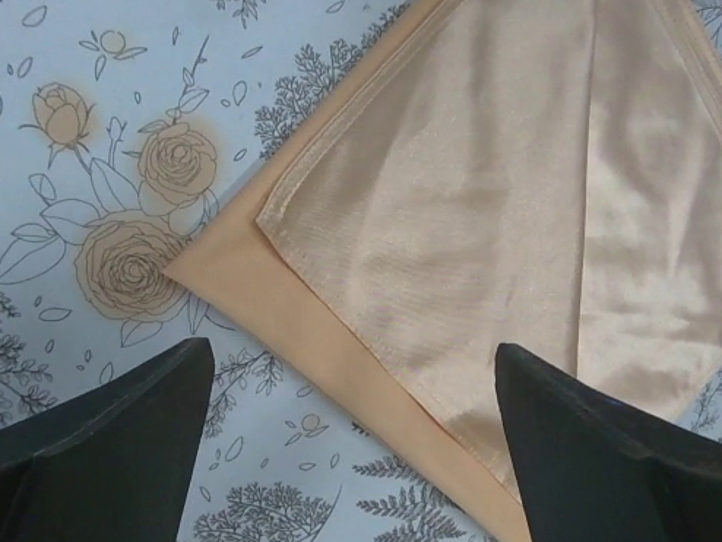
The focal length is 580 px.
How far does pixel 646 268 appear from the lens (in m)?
0.287

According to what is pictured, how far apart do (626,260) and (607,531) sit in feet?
0.737

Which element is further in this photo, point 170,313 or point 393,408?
point 393,408

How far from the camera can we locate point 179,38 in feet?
0.650

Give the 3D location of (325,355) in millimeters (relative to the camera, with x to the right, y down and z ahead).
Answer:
(-14, 34, 229)

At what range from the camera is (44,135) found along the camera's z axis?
18.8 centimetres

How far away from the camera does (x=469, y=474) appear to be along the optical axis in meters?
0.265

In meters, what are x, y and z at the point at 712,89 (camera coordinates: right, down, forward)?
(0.176, -0.091, 0.288)

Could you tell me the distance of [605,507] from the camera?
8.3 cm

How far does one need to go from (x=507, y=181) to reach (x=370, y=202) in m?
0.064

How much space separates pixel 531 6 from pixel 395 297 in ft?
0.446

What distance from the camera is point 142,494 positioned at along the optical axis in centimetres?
10.2

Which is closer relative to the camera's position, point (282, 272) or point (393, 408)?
point (282, 272)

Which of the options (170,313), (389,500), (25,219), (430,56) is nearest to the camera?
(25,219)

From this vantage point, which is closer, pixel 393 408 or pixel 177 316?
pixel 177 316

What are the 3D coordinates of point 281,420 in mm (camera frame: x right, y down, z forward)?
(-32, 60, 231)

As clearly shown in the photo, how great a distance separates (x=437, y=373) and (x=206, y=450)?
10.1cm

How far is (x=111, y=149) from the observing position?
7.69 inches

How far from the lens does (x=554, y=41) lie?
0.250 metres

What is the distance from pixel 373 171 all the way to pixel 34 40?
12.4 cm

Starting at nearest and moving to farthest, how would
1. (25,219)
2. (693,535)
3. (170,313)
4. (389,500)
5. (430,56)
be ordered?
(693,535), (25,219), (170,313), (430,56), (389,500)

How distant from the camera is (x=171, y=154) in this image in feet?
0.664

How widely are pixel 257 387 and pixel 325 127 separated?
0.341ft
